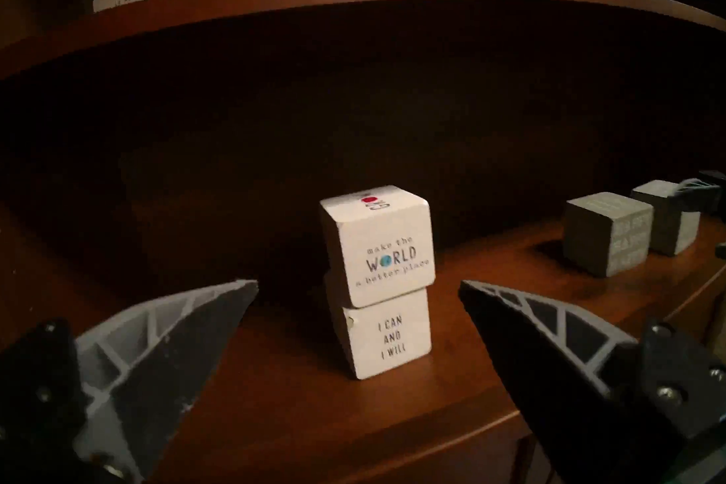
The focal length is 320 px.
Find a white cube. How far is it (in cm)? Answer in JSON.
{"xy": [605, 226], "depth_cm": 33.6}
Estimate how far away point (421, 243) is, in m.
0.262
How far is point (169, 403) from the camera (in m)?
0.068
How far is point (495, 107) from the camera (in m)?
0.517
